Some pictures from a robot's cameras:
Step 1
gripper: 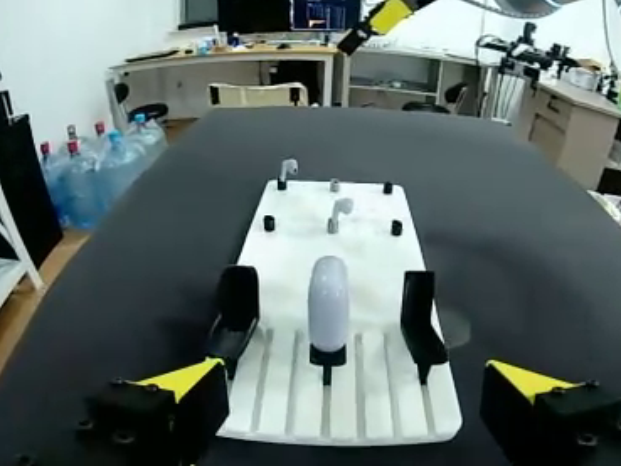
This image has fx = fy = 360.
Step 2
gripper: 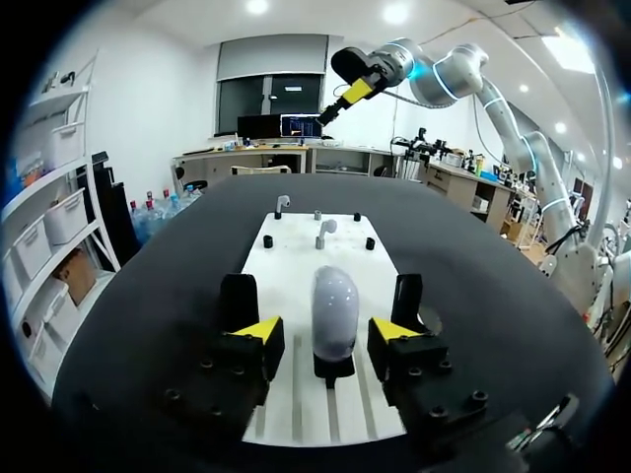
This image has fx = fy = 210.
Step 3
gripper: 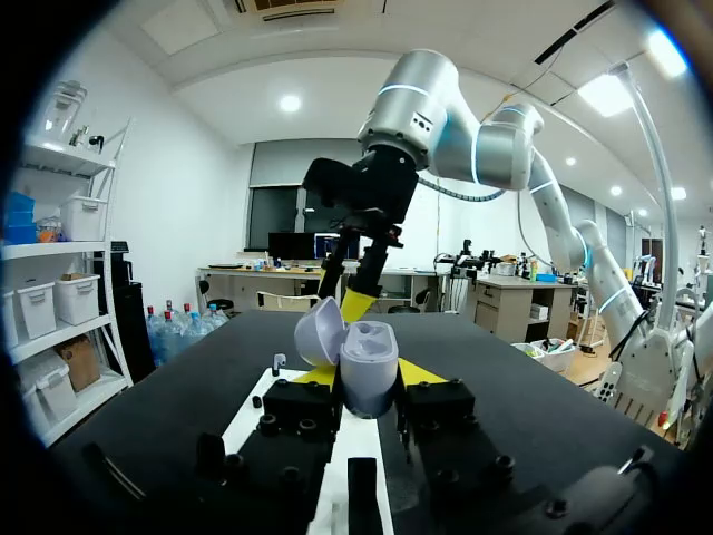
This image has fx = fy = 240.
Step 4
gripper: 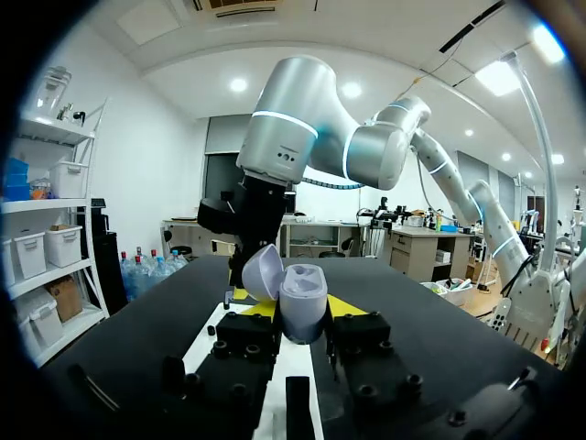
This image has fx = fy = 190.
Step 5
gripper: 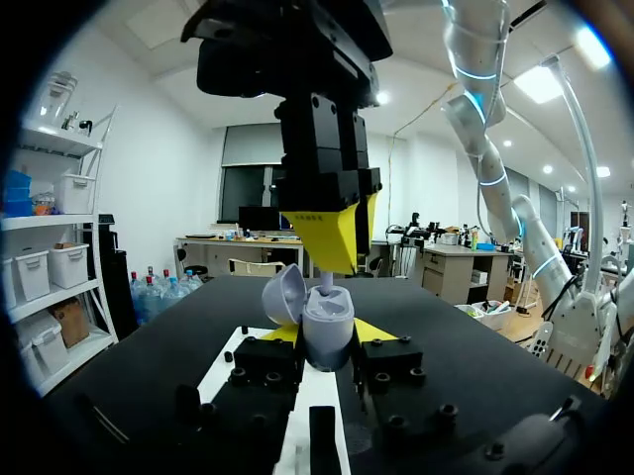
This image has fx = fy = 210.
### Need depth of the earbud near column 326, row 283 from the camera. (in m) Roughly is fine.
About 0.1 meters.

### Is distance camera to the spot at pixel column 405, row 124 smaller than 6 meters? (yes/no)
Yes.

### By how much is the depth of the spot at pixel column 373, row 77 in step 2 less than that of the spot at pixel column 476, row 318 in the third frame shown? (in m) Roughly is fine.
1.7 meters.

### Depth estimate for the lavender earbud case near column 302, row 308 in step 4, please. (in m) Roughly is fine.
About 0.1 meters.

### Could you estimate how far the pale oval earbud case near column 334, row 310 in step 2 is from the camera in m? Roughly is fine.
About 0.1 meters.

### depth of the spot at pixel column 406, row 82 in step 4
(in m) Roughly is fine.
About 1.6 meters.

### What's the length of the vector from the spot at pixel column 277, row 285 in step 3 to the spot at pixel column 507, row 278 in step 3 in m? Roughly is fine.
About 2.5 meters.

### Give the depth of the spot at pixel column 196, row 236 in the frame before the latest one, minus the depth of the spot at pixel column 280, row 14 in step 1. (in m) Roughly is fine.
0.4 meters.

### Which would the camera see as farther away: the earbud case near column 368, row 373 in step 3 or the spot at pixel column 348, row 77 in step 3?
The spot at pixel column 348, row 77 in step 3.

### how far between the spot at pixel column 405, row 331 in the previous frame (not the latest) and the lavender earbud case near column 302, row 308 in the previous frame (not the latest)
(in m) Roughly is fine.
About 0.3 meters.

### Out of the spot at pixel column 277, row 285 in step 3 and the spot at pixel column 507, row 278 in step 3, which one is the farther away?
The spot at pixel column 277, row 285 in step 3.

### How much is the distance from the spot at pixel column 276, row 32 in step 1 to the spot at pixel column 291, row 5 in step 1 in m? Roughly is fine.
About 0.2 meters.

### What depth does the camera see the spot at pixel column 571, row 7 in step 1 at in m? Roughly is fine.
About 1.8 meters.

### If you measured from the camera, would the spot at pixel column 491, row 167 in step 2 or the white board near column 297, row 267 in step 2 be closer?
The white board near column 297, row 267 in step 2.

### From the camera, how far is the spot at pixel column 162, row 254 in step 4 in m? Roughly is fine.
About 2.1 meters.

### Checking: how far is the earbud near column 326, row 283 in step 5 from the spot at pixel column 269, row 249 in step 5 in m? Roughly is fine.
About 2.4 meters.

